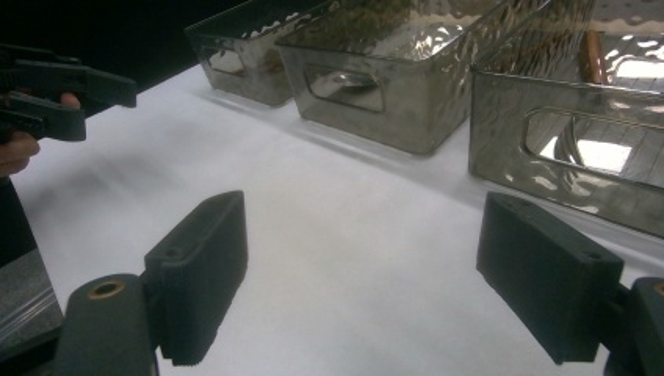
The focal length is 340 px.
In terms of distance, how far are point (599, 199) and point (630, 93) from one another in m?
0.063

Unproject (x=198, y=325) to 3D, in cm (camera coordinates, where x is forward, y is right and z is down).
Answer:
(6.6, -2.6, 2.7)

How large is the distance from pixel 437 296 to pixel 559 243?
11.6cm

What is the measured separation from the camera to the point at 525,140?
18.9 cm

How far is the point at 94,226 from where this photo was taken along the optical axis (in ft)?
0.927

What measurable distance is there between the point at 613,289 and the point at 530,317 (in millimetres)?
19

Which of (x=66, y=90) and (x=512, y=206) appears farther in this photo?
(x=66, y=90)

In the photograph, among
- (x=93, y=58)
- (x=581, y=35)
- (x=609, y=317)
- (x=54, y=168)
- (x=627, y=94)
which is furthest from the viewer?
(x=93, y=58)

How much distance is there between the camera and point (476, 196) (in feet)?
0.722

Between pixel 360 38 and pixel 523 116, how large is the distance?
24.4 centimetres

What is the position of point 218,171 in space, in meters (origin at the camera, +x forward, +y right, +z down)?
(0.304, -0.101, -0.015)

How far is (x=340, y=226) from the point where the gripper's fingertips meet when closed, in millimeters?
115

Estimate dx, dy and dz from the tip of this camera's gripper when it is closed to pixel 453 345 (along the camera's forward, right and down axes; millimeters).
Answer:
(44, 48, 66)

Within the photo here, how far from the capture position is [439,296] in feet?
0.576

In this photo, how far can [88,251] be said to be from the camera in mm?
260

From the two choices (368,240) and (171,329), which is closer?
(171,329)

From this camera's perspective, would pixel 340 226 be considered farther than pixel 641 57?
No

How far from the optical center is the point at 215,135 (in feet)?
1.172

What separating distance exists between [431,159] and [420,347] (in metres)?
0.142

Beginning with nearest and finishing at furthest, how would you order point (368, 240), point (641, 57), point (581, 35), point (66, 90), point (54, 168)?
point (368, 240) → point (66, 90) → point (641, 57) → point (581, 35) → point (54, 168)

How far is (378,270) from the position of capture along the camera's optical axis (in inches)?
7.69

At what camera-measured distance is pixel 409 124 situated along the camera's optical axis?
244mm

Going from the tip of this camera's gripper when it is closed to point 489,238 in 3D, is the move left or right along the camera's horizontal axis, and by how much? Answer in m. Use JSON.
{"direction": "right", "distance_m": 0.034}

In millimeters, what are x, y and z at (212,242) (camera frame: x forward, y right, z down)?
(72, -25, 11)

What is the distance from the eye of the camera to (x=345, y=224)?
22.6cm

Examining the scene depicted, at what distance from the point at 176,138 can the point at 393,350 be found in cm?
31.6

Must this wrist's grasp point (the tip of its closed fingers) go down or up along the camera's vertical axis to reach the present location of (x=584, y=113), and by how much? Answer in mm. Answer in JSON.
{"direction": "up", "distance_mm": 41}
